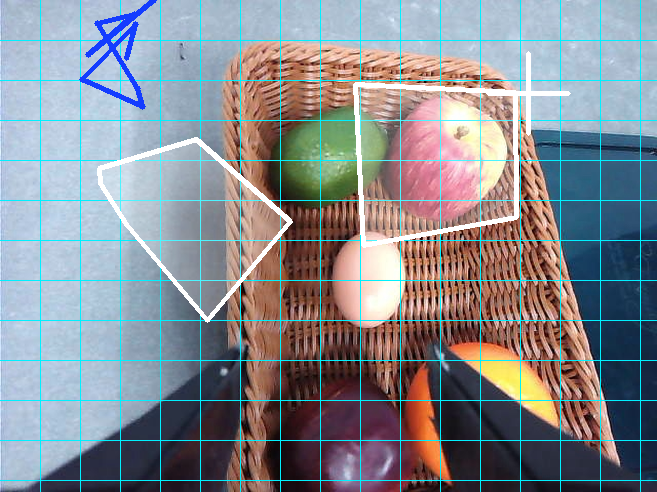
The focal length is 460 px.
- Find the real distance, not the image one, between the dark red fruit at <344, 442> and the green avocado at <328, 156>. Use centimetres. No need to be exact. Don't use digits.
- Fifteen centimetres
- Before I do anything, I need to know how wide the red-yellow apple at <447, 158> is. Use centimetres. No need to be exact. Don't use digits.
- Seven centimetres
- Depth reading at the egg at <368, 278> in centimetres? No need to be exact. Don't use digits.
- Twenty-seven centimetres
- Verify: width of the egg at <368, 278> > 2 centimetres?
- Yep
